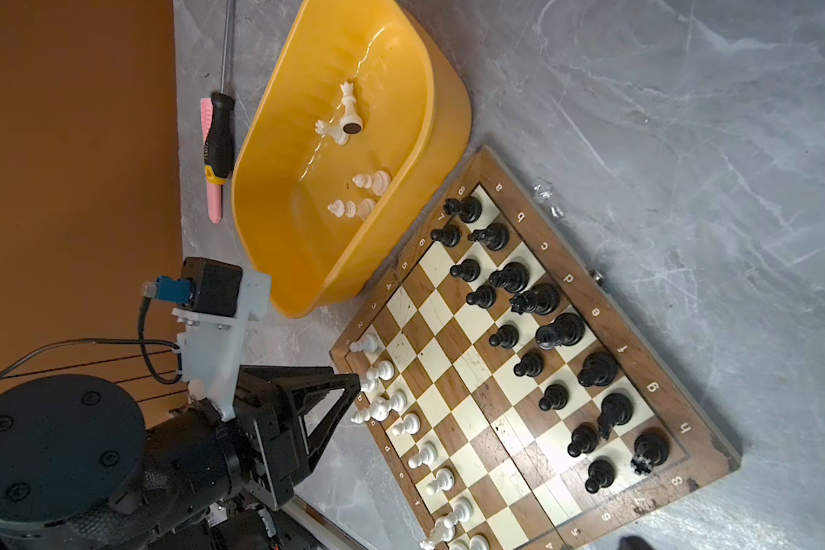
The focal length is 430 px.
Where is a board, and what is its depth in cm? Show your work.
Position in the image: (498, 441)
Edges: (394, 264), (605, 533)
Size in pixels = √((605 − 394)² + (533 − 264)²) = 342 px
Physical size ≈ 23.8 cm
Distance from the camera = focal length × physical size ÷ size in pixels = 430 × 23.8 ÷ 342 = 29.9 cm
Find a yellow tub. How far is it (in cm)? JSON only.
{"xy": [355, 40], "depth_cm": 35.8}
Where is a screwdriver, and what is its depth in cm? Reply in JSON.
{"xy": [220, 106], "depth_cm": 50.3}
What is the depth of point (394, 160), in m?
0.364
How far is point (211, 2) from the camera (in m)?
0.527
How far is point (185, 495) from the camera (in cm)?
24.5
